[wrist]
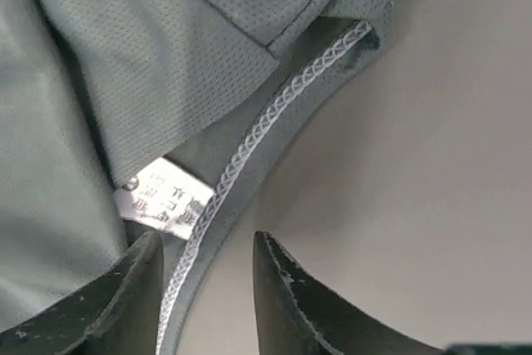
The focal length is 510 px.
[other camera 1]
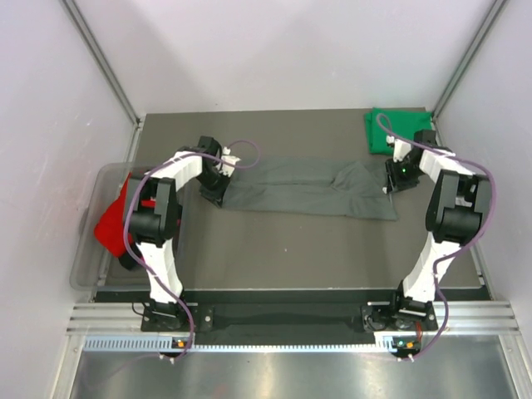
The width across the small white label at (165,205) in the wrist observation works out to 0.024m.
